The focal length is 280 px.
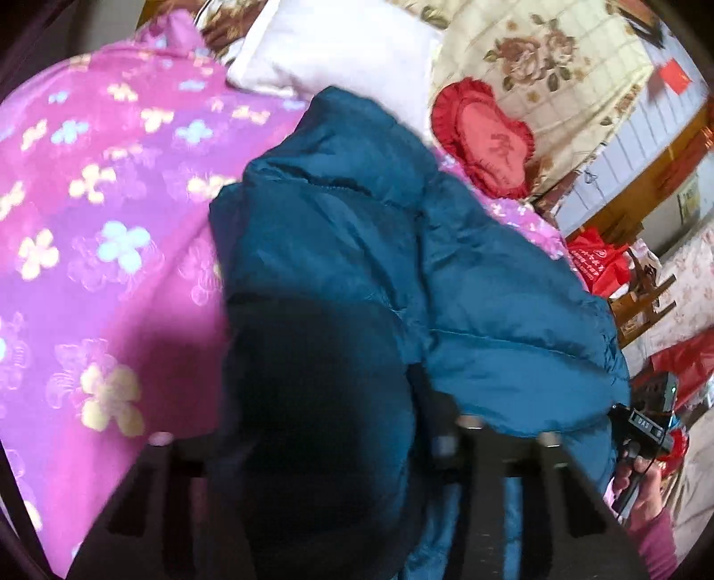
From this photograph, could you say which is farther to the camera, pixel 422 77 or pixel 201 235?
pixel 422 77

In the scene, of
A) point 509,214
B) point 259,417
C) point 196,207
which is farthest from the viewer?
point 509,214

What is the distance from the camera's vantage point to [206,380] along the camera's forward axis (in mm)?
118

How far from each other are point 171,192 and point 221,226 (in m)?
0.067

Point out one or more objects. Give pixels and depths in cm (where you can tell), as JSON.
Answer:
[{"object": "pink blanket", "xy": [101, 222]}, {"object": "white pillow", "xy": [329, 49]}, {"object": "big blue puffy coat", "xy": [357, 250]}, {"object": "red heart cushion", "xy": [487, 138], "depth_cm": 63.0}]

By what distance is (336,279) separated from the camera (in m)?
0.114

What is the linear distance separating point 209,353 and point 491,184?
81.3cm

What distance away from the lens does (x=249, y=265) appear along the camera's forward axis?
0.350ft

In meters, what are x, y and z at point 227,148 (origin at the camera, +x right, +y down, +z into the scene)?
(-0.120, -0.141, 0.207)

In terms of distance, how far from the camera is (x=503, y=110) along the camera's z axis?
0.632 meters

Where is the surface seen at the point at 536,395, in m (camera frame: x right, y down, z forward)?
(0.108, 0.058, 0.133)

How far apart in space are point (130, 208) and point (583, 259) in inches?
58.40

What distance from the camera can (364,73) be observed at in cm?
35.1

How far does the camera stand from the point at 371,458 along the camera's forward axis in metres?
0.067

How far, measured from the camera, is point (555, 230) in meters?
0.818

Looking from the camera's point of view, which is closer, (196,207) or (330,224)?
(330,224)

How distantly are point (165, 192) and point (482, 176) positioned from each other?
2.524 ft

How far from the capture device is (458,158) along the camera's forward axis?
659mm
